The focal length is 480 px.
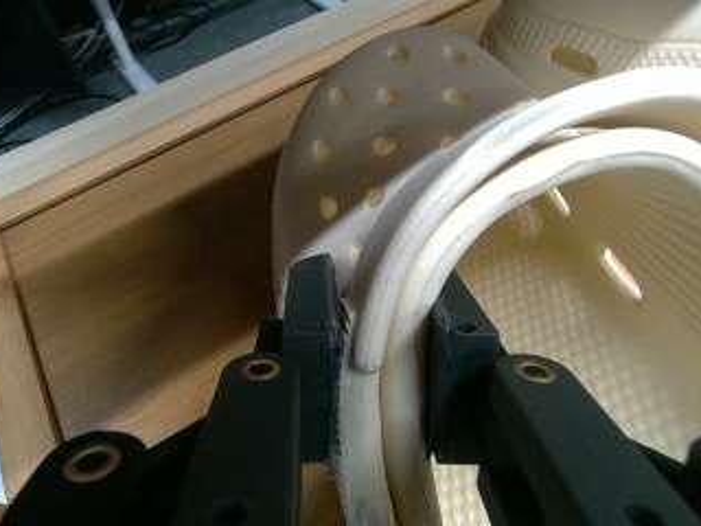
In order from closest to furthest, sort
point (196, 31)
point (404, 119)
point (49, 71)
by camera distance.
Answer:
point (404, 119), point (49, 71), point (196, 31)

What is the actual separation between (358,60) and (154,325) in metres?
0.133

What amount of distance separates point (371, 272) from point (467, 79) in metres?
0.098

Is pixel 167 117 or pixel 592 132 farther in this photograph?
pixel 167 117

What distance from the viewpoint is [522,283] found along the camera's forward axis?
185 millimetres

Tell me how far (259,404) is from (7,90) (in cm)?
180.8

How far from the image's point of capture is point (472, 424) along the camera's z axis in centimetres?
8.1

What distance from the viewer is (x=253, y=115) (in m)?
0.277

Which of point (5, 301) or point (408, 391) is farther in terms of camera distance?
point (5, 301)

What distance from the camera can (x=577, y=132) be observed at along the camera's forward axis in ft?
0.294

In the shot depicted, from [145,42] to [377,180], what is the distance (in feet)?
6.639

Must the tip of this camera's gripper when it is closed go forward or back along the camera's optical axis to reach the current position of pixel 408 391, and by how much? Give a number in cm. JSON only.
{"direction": "back", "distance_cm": 2.9}

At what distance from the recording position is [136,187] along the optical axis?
247 millimetres

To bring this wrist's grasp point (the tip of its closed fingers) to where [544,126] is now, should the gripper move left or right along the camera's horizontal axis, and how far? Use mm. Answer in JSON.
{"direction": "right", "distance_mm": 31}

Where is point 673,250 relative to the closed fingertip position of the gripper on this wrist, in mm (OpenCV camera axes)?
(89, -11, 28)

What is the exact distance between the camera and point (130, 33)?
5.980ft

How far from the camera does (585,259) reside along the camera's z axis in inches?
6.98

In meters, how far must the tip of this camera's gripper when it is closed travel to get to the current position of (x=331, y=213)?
0.027

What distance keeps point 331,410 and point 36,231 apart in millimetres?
224

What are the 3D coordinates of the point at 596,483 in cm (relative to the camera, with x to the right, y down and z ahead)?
(2.7, 2.4, 5.2)

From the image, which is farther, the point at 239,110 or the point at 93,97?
the point at 93,97

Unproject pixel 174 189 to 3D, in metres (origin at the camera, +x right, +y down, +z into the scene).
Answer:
(-0.093, -0.039, 0.245)

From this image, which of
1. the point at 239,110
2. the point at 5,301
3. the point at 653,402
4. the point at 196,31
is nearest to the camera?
the point at 653,402

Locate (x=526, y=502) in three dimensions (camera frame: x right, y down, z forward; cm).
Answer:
(2.4, 3.3, 6.6)

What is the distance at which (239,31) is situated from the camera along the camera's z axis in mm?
1789

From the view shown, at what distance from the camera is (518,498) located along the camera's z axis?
0.067m

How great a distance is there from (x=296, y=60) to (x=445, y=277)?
0.864ft
